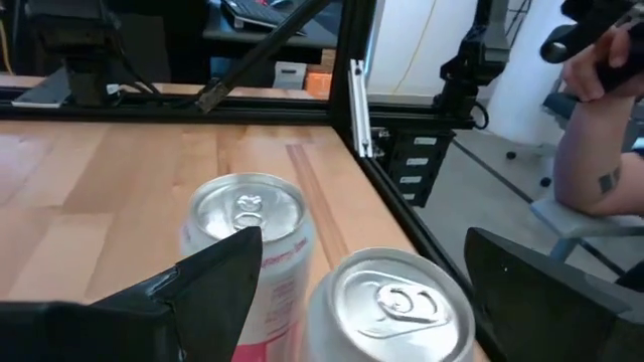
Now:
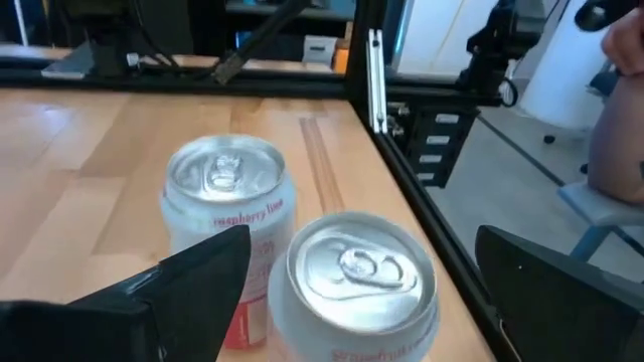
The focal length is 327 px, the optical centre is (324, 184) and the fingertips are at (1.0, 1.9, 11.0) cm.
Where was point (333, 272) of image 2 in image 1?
[372, 308]
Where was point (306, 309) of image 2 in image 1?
[354, 349]
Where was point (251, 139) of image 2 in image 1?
[268, 177]
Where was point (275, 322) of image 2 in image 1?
[315, 359]
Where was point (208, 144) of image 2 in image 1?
[227, 182]
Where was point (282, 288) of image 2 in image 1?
[322, 327]
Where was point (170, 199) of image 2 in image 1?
[193, 241]
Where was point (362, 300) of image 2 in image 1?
[404, 337]
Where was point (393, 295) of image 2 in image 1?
[432, 329]
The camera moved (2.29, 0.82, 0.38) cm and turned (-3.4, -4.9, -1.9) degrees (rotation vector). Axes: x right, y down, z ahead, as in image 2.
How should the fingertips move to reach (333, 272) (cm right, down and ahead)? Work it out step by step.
Match in image 1: (372, 308)
Lens distortion: small
Corrected for the turn = (372, 308) rotated by (3.4, 4.9, 1.9) degrees = (396, 290)
Disparity in x = 396 - 333 = 63 px
Pixels from centre = 396 - 324 = 72 px
Depth = (focal length * move right - pixels from centre * move ahead) / disparity = (327 * 2.29 - 72 * 0.38) / 63 = (748.83 - 27.36) / 63 = 721.47 / 63 = 11.5 cm
Right of the camera = (x - centre x) * depth / focal length = (333 - 324) * 11.5 / 327 = 0.3 cm
Down from the camera = (y - centre y) * depth / focal length = (272 - 184) * 11.5 / 327 = 3.1 cm
From the fingertips = (right, down, depth) - fingertips = (0.3, 3.1, 11.5) - (1.0, 1.9, 11.0) = (-0.7, 1.2, 0.5) cm
Is that point where the fingertips would close? maybe
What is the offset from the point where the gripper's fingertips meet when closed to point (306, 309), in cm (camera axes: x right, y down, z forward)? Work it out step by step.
Match in image 1: (354, 349)
Lens distortion: small
Corrected for the turn = (354, 349) rotated by (3.4, 4.9, 1.9) degrees = (376, 328)
Disparity in x = 376 - 306 = 70 px
Pixels from centre = 376 - 324 = 52 px
Depth = (focal length * move right - pixels from centre * move ahead) / disparity = (327 * 2.29 - 52 * 0.38) / 70 = (748.83 - 19.76) / 70 = 729.07 / 70 = 10.4 cm
Right of the camera = (x - centre x) * depth / focal length = (306 - 324) * 10.4 / 327 = -0.6 cm
Down from the camera = (y - centre y) * depth / focal length = (309 - 184) * 10.4 / 327 = 4.0 cm
From the fingertips = (right, down, depth) - fingertips = (-0.6, 4.0, 10.4) - (1.0, 1.9, 11.0) = (-1.6, 2.1, -0.6) cm
Is that point where the fingertips would close? maybe
